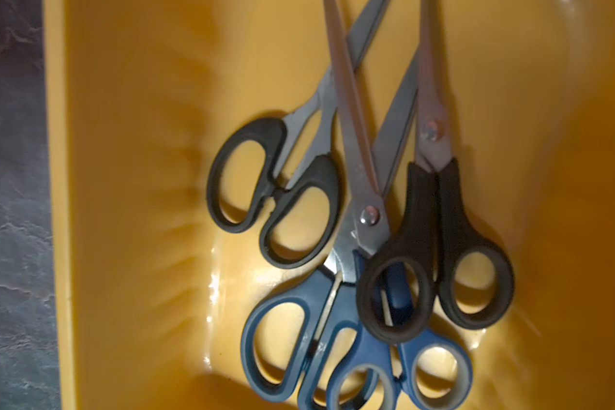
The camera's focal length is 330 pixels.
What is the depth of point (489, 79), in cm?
12.4
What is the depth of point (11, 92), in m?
0.162
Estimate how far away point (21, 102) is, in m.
0.162
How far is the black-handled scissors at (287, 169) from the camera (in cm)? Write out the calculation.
Real span ≈ 5.7 cm
Opposite edges: (208, 175), (337, 166)
Span in the image = sqrt((337 - 208)^2 + (175 - 166)^2) = 129 px
Distance from the camera = focal length * real span / span in the image = 330 * 5.7 / 129 = 14.6 cm
